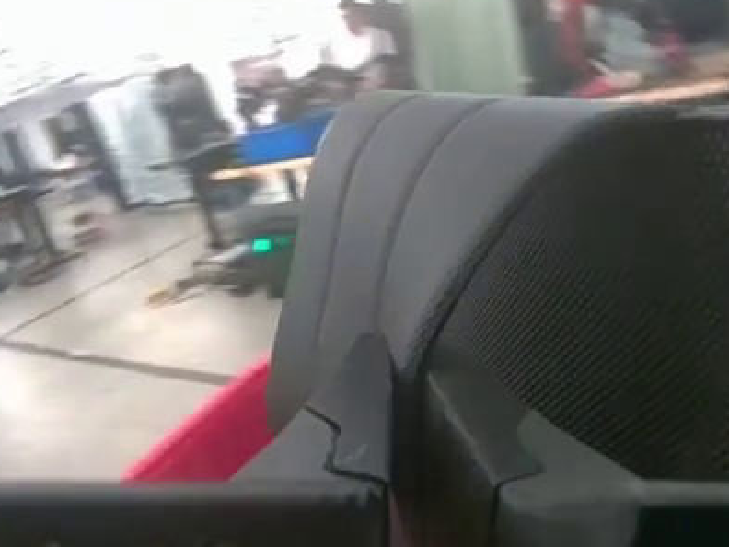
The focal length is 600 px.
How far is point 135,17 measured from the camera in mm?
4570

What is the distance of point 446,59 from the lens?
12.290 feet

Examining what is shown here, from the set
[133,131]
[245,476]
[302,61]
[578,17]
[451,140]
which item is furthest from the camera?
[133,131]

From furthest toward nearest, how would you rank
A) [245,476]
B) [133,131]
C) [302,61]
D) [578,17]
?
[133,131] > [302,61] > [578,17] > [245,476]

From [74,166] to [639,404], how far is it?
5.709 metres

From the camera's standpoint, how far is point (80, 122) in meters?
4.997

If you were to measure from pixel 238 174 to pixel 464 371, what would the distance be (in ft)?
13.209

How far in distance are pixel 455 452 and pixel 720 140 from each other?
8.6 cm

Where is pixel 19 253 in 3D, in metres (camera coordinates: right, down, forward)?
(-3.092, -0.182, 5.230)

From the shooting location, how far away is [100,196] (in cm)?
522.0

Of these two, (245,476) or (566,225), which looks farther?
(566,225)

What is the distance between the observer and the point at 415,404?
0.090m

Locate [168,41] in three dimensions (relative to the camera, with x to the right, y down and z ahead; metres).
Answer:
(-1.515, -1.791, 4.563)

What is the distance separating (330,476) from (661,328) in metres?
0.092

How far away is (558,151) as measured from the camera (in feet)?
0.318

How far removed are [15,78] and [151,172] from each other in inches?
54.23

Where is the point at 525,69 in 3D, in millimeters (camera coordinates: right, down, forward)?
(875, -1114, 3307)

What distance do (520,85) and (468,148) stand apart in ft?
11.576

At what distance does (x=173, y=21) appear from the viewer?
4.504 m

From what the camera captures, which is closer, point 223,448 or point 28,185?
point 223,448

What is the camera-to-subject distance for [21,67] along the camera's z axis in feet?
15.782

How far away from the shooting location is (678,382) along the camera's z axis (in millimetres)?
125

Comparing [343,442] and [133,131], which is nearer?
[343,442]
